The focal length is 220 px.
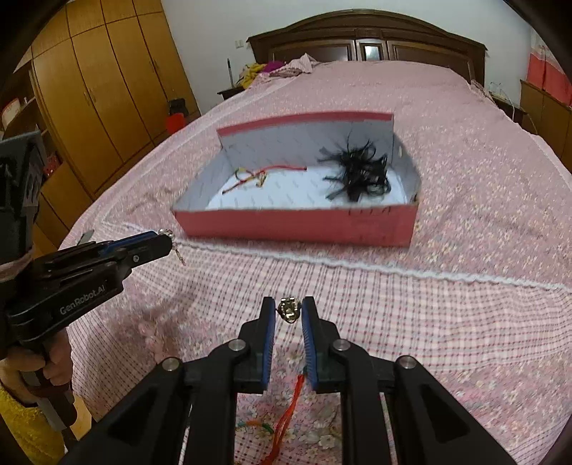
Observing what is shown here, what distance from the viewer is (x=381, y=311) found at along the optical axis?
15.9 cm

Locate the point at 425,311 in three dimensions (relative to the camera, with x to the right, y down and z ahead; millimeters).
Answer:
(113, 52, 148)

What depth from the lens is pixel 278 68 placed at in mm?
1199

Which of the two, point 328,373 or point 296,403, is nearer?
point 328,373

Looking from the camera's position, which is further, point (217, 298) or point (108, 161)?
point (108, 161)

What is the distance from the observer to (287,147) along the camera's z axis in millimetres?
316

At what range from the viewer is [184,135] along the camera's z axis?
680 millimetres

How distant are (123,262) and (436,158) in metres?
0.401

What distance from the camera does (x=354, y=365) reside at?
0.063m

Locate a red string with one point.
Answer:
[290, 411]

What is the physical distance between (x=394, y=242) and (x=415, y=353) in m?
0.105

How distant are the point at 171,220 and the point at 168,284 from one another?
0.127 metres

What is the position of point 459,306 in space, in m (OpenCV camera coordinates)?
(0.147, 0.050, 0.140)

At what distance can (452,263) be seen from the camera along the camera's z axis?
0.166m

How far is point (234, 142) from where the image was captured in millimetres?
324

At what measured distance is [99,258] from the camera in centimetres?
9.9

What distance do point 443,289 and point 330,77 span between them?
4.232ft

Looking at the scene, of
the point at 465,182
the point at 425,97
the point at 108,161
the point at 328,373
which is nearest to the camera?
the point at 328,373
